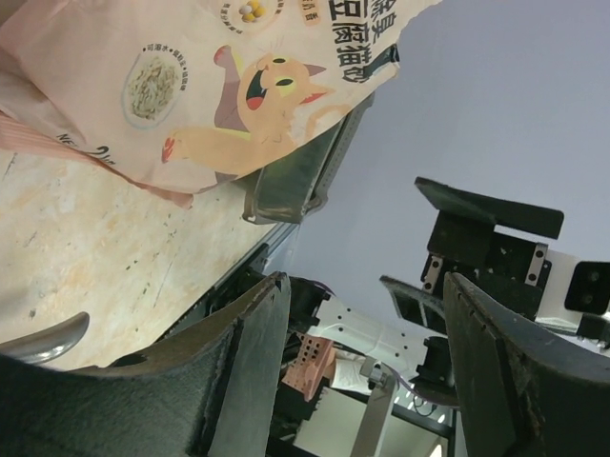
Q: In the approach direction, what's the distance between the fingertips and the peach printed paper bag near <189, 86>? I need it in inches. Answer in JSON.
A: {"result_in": 6}
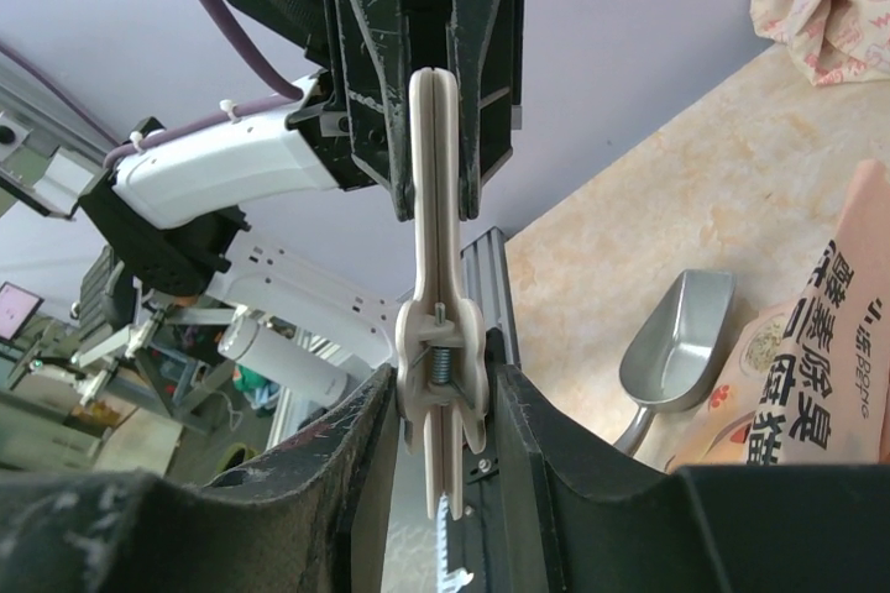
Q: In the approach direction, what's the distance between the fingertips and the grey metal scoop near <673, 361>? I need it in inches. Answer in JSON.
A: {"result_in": 8}
